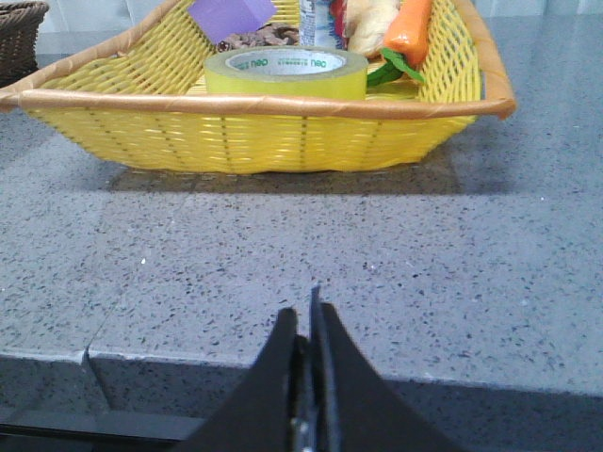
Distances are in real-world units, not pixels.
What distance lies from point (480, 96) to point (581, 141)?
9.5cm

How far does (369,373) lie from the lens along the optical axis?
0.082 m

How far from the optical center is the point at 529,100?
39.2 cm

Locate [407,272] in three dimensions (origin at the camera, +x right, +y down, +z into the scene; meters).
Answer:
(0.051, 0.027, 0.219)

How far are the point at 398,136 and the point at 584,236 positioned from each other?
0.363 ft

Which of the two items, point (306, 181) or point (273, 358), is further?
point (306, 181)

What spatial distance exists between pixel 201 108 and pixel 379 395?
0.695 ft

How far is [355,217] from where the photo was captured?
10.27 inches

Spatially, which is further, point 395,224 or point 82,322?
point 395,224

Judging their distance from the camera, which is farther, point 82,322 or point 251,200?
point 251,200

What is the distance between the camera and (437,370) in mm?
173

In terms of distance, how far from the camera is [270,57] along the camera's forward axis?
35.2 cm

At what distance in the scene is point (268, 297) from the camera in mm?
211

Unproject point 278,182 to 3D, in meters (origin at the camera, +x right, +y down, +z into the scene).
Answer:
(-0.013, -0.021, 0.301)

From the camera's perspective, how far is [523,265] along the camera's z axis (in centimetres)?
21.9

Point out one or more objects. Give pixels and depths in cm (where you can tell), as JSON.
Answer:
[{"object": "carrot", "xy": [410, 28], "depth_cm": 41.5}, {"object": "yellow basket", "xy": [265, 132], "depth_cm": 27.0}, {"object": "tape", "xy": [287, 72]}]

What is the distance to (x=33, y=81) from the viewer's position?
30.0 centimetres

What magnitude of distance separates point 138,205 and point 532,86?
35.3 cm
